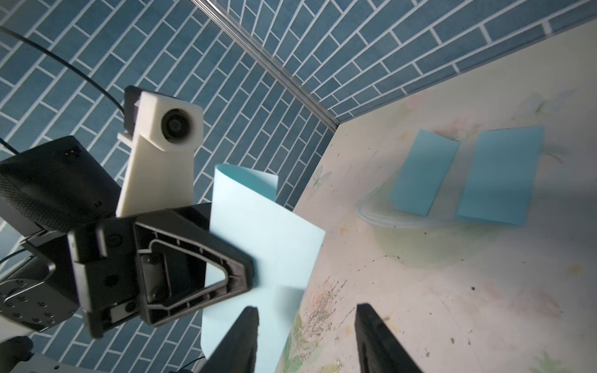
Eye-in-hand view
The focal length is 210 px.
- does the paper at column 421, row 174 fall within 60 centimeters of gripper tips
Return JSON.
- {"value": true}
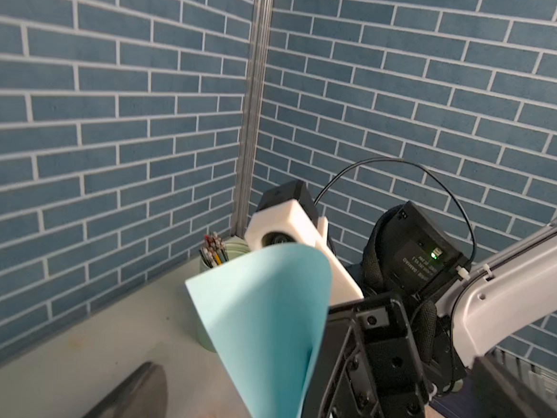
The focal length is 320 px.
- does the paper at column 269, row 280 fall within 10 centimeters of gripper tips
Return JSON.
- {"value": true}
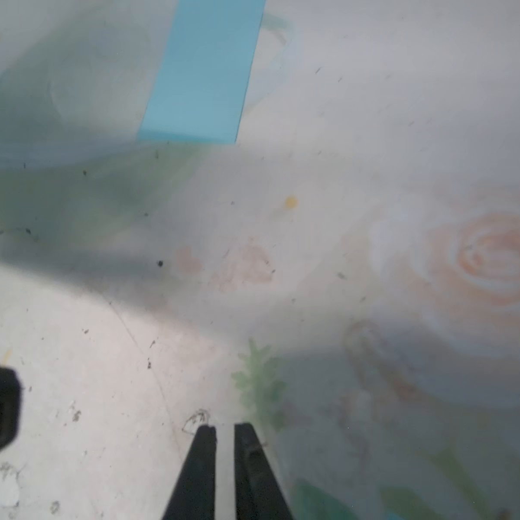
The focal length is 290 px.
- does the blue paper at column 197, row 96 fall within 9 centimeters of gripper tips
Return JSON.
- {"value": false}
